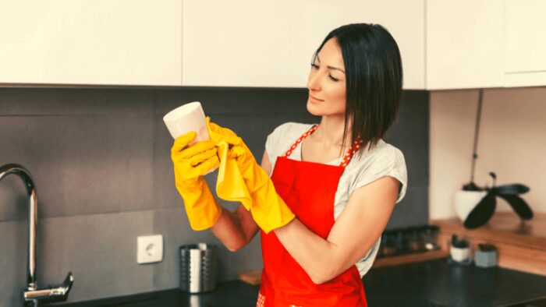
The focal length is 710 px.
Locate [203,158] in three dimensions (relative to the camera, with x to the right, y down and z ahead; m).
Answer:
(-0.13, 0.01, 1.34)

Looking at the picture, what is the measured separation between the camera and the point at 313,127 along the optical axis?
1750mm

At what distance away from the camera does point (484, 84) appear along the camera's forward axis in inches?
81.6

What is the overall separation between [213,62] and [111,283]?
0.70 m

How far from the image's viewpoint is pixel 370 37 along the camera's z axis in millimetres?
1512

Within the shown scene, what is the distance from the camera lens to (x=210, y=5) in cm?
174

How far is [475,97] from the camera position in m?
2.67

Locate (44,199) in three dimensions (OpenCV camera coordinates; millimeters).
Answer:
(-605, 121, 1877)

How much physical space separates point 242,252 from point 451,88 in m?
0.82

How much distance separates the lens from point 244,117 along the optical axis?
2.19 meters

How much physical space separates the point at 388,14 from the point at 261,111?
0.49 meters

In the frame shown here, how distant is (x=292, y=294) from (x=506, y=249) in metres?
1.08

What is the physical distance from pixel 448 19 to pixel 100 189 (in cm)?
115

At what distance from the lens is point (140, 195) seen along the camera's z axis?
6.64 ft

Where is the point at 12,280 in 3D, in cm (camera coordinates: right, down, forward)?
(-67, 33, 183)

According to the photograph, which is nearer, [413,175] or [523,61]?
[523,61]

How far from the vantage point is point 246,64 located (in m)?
1.80

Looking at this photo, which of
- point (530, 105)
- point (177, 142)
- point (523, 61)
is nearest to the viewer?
point (177, 142)

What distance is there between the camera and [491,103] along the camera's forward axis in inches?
105

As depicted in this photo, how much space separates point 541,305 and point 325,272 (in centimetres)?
88

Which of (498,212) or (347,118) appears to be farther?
(498,212)

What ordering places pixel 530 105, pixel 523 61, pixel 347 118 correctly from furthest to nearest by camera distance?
1. pixel 530 105
2. pixel 523 61
3. pixel 347 118

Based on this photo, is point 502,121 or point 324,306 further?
point 502,121
